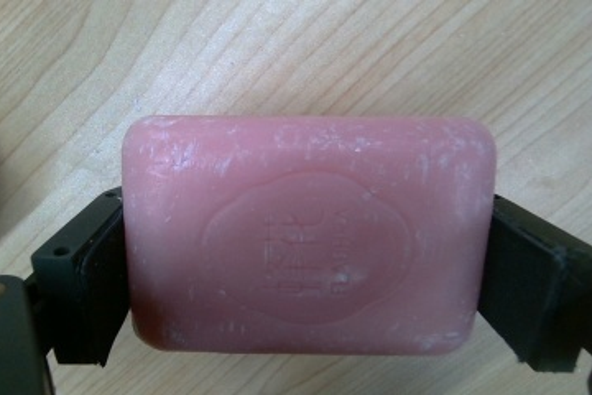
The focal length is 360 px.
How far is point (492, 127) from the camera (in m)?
0.11
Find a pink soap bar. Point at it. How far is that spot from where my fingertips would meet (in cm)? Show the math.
Where the fingertips would meet: at (288, 221), depth ≈ 11.4 cm
Pink soap bar: at (308, 221), depth ≈ 6.7 cm
Forward = object depth - fingertip depth = 6.7 - 11.4 = -4.7 cm
Right of the fingertips ≈ 0.0 cm
Down from the fingertips ≈ -0.3 cm
Straight-line distance = sqrt(forward^2 + right^2 + down^2) = sqrt((-4.7)^2 + 0.0^2 + (-0.3)^2) = 4.7 cm
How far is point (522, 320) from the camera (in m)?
0.06
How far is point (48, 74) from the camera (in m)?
0.11
